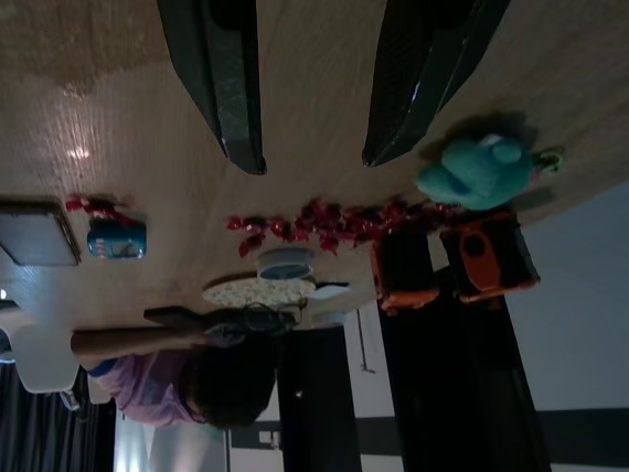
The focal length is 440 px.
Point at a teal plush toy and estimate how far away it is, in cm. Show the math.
Location: (478, 175)
Opposite edges: (418, 181), (533, 166)
Span in the image = sqrt((533 - 418)^2 + (181 - 166)^2) = 116 px
Physical span ≈ 9.1 cm
Distance from the camera = focal length * physical span / span in the image = 440 * 9.1 / 116 = 34.5 cm
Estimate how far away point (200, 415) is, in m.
1.02
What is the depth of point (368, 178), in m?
0.40
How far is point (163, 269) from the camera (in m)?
0.61
